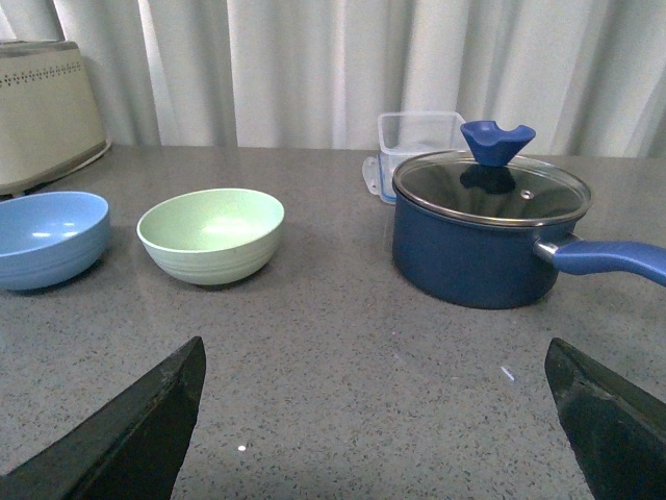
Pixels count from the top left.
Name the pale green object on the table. a bowl
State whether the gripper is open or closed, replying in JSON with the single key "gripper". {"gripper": "open"}
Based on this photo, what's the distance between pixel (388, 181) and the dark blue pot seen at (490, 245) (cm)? About 25.4 cm apart.
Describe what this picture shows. A robot gripper's two dark fingers reach over a speckled grey surface holding two bowls, a lidded pot with a handle, a clear plastic container and a cream-coloured object, with a white curtain behind.
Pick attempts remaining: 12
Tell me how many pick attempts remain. 12 attempts
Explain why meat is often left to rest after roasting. Resting lets the juices settle back through the meat so that less is lost when it is cut.
